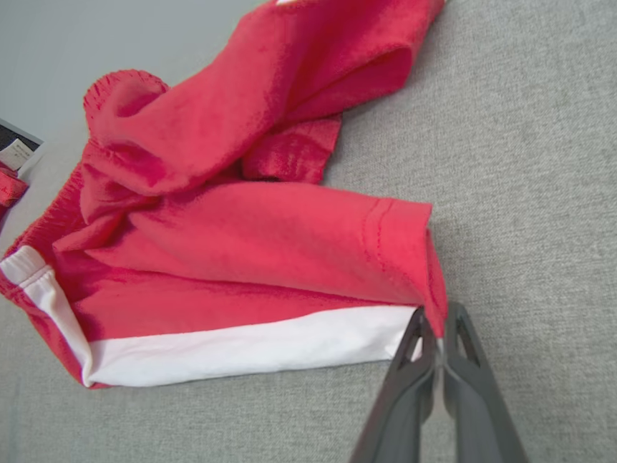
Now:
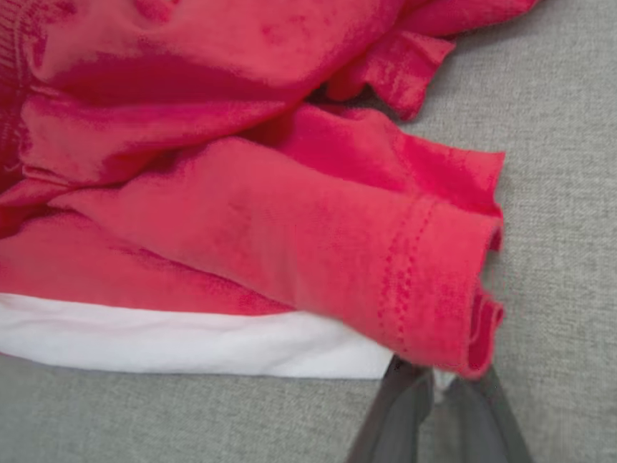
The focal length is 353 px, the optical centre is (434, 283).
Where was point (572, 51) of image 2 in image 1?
[422, 94]
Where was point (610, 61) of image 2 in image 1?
[450, 96]
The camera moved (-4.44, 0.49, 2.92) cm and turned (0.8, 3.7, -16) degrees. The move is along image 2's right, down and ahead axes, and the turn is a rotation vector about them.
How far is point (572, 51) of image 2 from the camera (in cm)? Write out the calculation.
Same point in image 1: (422, 94)
Lens distortion: small
With the camera's turn undone = (422, 94) rotated by (-0.8, -3.7, 16) degrees = (451, 101)
Disparity in x = 451 - 572 = -121 px
Pixels from centre = 451 - 434 = 17 px
Depth = (focal length * move right - pixels from centre * move ahead) / disparity = (353 * (-4.44) - 17 * 2.92) / (-121) = (-1567.32 - 49.64) / (-121) = -1616.96 / (-121) = 13.4 cm
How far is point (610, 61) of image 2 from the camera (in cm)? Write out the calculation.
Same point in image 1: (450, 96)
Lens distortion: small
With the camera's turn undone = (450, 96) rotated by (-0.8, -3.7, 16) degrees = (477, 112)
Disparity in x = 477 - 610 = -133 px
Pixels from centre = 477 - 434 = 43 px
Depth = (focal length * move right - pixels from centre * move ahead) / disparity = (353 * (-4.44) - 43 * 2.92) / (-133) = (-1567.32 - 125.56) / (-133) = -1692.88 / (-133) = 12.7 cm
